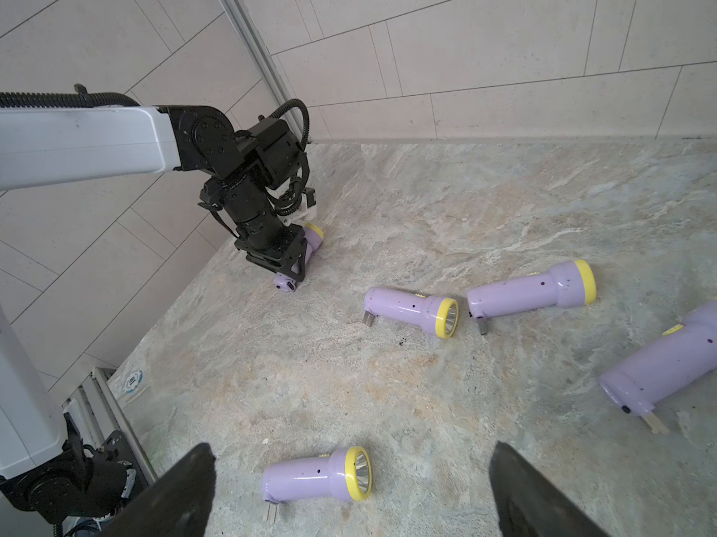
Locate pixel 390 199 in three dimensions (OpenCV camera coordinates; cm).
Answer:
(5.9, -11.9, 57.8)

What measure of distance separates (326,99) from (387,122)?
0.170 meters

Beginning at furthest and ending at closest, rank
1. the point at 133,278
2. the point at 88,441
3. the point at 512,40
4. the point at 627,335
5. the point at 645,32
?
the point at 133,278, the point at 88,441, the point at 512,40, the point at 645,32, the point at 627,335

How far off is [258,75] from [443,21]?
47.9 cm

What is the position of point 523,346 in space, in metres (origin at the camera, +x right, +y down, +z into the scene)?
(0.184, 0.082, 0.341)

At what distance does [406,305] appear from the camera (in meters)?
0.384

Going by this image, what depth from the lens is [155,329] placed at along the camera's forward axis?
2.076 ft

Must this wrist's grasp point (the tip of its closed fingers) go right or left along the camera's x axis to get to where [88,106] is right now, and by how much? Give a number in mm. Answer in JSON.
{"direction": "left", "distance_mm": 246}

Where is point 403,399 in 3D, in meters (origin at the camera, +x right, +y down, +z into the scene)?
(0.054, 0.147, 0.355)

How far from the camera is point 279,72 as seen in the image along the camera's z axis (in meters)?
0.766

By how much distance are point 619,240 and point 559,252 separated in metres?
0.062

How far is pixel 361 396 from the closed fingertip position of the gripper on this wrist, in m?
0.300

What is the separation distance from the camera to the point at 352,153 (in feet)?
2.426

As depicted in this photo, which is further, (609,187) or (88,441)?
(88,441)

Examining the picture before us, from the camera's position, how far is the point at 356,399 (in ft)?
1.236

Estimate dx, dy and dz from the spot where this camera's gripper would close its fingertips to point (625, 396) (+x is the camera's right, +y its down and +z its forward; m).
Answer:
(0.229, 0.046, 0.167)

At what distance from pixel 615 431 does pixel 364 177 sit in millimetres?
543

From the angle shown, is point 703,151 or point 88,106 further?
point 703,151

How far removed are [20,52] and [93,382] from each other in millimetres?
561

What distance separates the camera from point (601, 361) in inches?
12.04

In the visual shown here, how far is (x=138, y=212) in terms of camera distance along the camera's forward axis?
63.4cm

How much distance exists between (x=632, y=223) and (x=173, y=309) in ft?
2.620

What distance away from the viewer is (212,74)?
689 millimetres

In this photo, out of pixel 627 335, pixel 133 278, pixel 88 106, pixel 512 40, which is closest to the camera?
pixel 88 106

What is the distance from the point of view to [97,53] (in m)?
0.543

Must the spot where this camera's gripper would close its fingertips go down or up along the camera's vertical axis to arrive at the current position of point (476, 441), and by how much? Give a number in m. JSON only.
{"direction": "down", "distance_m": 0.110}
